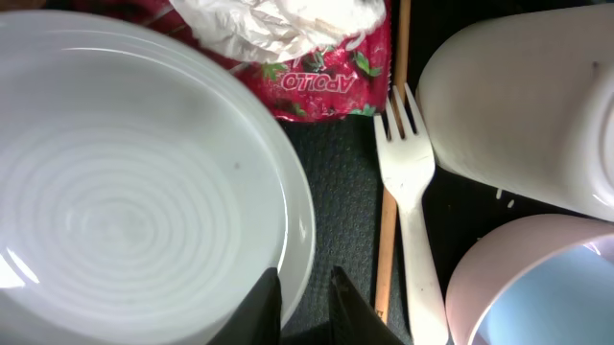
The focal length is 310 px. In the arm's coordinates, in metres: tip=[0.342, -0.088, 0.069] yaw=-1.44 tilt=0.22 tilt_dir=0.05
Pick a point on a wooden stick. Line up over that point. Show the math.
Wooden stick: pixel (401, 58)
Going straight down, the gripper lands at: (303, 210)
Error right in the picture ≈ 0.045 m
Error up in the picture ≈ 0.073 m
Picture right, in the arm's axes = (cos(yaw), sin(yaw)) = (cos(-1.44), sin(-1.44)) = (0.130, -0.991)
Picture up, in the arm's axes = (-sin(yaw), cos(yaw)) = (0.991, 0.130)
Move = error right × picture right + error up × picture up = 0.045 × (0.130, -0.991) + 0.073 × (0.991, 0.130) = (0.078, -0.035) m
Target = tip + move = (0.342, -0.088) + (0.078, -0.035) = (0.420, -0.123) m
Length of the move = √(0.078² + (-0.035)²) = 0.085 m
Lined up to begin with (within 0.02 m)? 0.085 ≥ 0.02, so no
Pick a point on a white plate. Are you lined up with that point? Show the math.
White plate: pixel (156, 207)
Going straight down, the gripper lands at: (303, 210)
Error right in the picture ≈ -0.074 m
Error up in the picture ≈ 0.001 m
Picture right, in the arm's axes = (cos(yaw), sin(yaw)) = (cos(-1.44), sin(-1.44)) = (0.130, -0.991)
Picture up, in the arm's axes = (-sin(yaw), cos(yaw)) = (0.991, 0.130)
Move = error right × picture right + error up × picture up = -0.074 × (0.130, -0.991) + 0.001 × (0.991, 0.130) = (-0.009, 0.073) m
Target = tip + move = (0.342, -0.088) + (-0.009, 0.073) = (0.333, -0.015) m
Length of the move = √((-0.009)² + 0.073²) = 0.074 m
Lined up (within 0.02 m)? 0.074 ≥ 0.02, so no
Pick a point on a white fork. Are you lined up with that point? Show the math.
White fork: pixel (404, 152)
Going straight down, the gripper lands at: (303, 210)
Error right in the picture ≈ 0.047 m
Error up in the picture ≈ 0.030 m
Picture right, in the arm's axes = (cos(yaw), sin(yaw)) = (cos(-1.44), sin(-1.44)) = (0.130, -0.991)
Picture up, in the arm's axes = (-sin(yaw), cos(yaw)) = (0.991, 0.130)
Move = error right × picture right + error up × picture up = 0.047 × (0.130, -0.991) + 0.030 × (0.991, 0.130) = (0.036, -0.043) m
Target = tip + move = (0.342, -0.088) + (0.036, -0.043) = (0.378, -0.131) m
Length of the move = √(0.036² + (-0.043)²) = 0.056 m
Lined up (within 0.02 m)? 0.056 ≥ 0.02, so no
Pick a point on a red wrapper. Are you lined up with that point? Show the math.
Red wrapper: pixel (327, 85)
Going straight down, the gripper lands at: (303, 210)
Error right in the picture ≈ 0.010 m
Error up in the picture ≈ 0.060 m
Picture right, in the arm's axes = (cos(yaw), sin(yaw)) = (cos(-1.44), sin(-1.44)) = (0.130, -0.991)
Picture up, in the arm's axes = (-sin(yaw), cos(yaw)) = (0.991, 0.130)
Move = error right × picture right + error up × picture up = 0.010 × (0.130, -0.991) + 0.060 × (0.991, 0.130) = (0.061, -0.002) m
Target = tip + move = (0.342, -0.088) + (0.061, -0.002) = (0.403, -0.090) m
Length of the move = √(0.061² + (-0.002)²) = 0.061 m
Lined up (within 0.02 m)? 0.061 ≥ 0.02, so no
